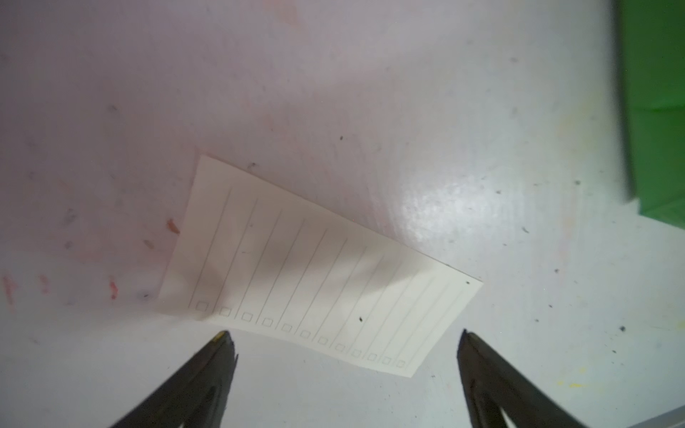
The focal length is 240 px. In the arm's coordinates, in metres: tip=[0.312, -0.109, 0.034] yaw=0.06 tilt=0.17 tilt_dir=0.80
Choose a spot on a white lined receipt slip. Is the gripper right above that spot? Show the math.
White lined receipt slip: at (277, 269)
Going straight down, the gripper lands at: (337, 301)
Gap right in the picture ~ -0.028 m
Gap up in the picture ~ 0.021 m
Picture right, in the arm's axes = (cos(yaw), sin(yaw)) = (cos(0.06), sin(0.06)) = (0.998, 0.060)
Picture up, in the arm's axes = (-sin(yaw), cos(yaw)) = (-0.060, 0.998)
Move = gap right * picture right + gap up * picture up = -0.028 * (0.998, 0.060) + 0.021 * (-0.060, 0.998) = (-0.029, 0.019) m
Target = tip + move = (0.312, -0.109) + (-0.029, 0.019) = (0.283, -0.090) m
Distance to move = sqrt((-0.029)**2 + 0.019**2) = 0.035 m
Lined up (within 0.02 m)? 0.035 >= 0.02, so no
